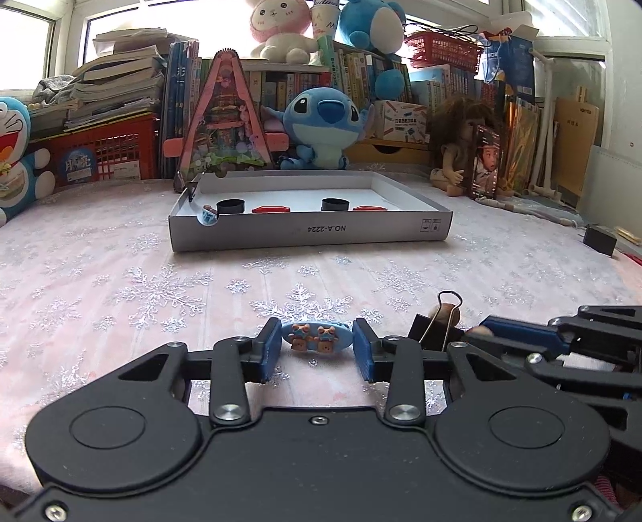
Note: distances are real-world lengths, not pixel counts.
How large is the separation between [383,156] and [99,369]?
0.651m

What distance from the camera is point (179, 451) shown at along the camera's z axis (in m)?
0.044

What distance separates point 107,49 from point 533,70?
1.151 meters

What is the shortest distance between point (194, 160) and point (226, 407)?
0.484 metres

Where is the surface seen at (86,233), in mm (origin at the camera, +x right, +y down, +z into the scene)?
(-279, -24, 280)

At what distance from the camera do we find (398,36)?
609 mm

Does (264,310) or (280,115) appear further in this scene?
(280,115)

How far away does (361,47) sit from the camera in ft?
1.933

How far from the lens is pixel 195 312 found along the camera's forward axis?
18.6 centimetres

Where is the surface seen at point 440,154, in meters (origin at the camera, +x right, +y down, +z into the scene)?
(0.278, -0.227, 0.623)

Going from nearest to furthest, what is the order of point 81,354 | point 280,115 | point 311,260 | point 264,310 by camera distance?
1. point 81,354
2. point 264,310
3. point 311,260
4. point 280,115

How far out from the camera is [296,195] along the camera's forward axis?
45.0cm

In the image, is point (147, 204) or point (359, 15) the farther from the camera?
point (359, 15)

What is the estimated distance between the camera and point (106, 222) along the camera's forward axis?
31.4cm

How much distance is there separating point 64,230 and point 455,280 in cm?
45.9

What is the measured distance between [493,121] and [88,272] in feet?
2.514

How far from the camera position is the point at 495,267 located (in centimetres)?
27.8

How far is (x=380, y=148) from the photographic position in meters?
0.642

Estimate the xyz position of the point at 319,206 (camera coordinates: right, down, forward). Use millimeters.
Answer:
(1, -65, 409)

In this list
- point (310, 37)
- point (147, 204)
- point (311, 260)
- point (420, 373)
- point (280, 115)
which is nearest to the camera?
point (420, 373)

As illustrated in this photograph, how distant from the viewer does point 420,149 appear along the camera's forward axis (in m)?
0.663

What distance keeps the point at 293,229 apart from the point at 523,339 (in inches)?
8.24

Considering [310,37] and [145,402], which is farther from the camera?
[310,37]
